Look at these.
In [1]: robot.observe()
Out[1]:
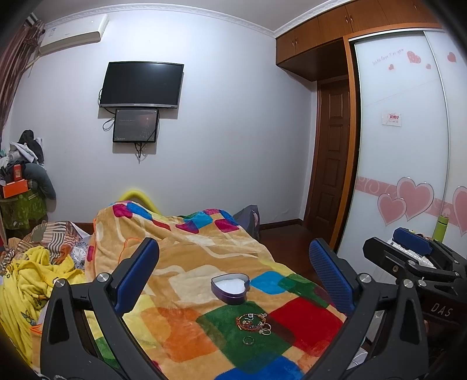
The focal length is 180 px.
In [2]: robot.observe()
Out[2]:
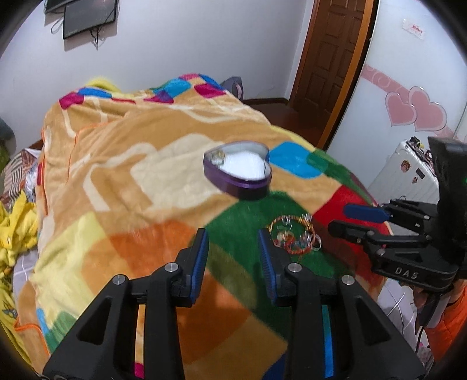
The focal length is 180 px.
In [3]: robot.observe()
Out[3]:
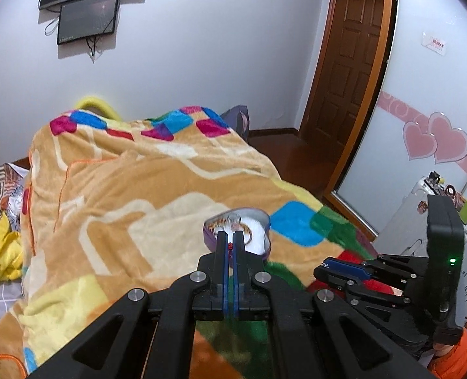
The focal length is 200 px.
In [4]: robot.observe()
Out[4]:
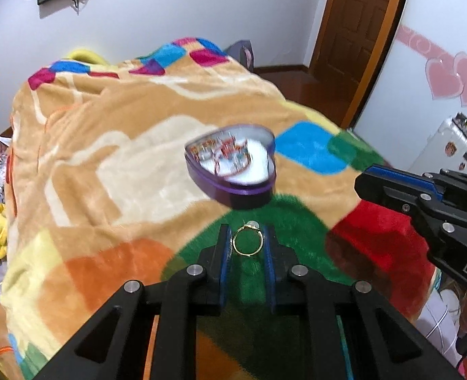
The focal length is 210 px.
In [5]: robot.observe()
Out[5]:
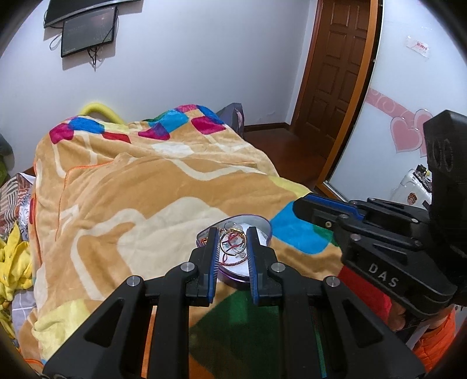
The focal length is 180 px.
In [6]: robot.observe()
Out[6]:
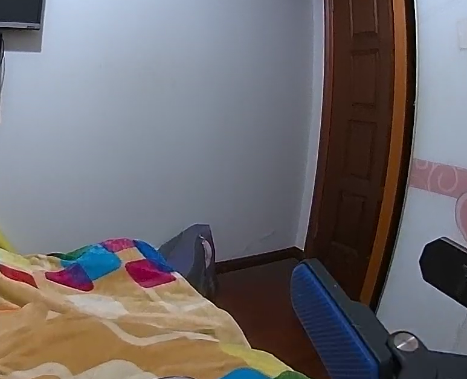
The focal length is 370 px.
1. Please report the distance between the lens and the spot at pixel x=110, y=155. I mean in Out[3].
46 centimeters
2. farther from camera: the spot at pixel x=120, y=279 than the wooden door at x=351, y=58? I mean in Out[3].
No
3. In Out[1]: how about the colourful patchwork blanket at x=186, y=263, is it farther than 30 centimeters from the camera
Yes
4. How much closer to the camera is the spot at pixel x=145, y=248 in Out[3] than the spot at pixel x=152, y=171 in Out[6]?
152 centimeters
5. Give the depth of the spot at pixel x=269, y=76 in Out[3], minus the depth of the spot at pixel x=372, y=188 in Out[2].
89 centimeters
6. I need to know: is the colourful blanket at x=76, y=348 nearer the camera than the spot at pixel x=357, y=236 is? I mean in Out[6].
Yes
